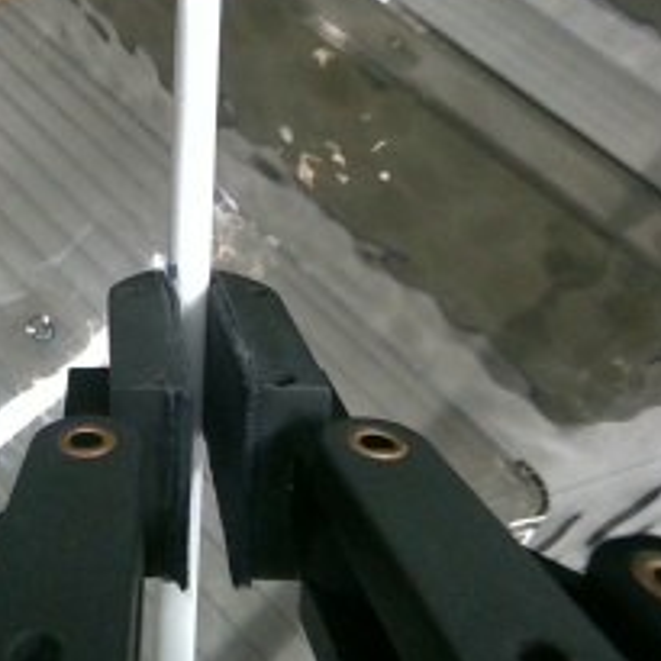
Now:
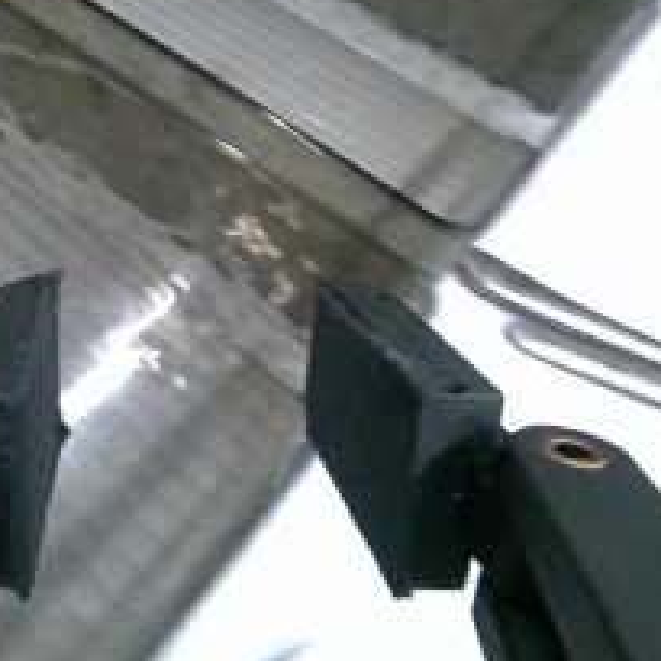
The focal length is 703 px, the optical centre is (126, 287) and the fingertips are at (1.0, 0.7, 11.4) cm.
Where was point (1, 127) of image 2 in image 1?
[154, 93]
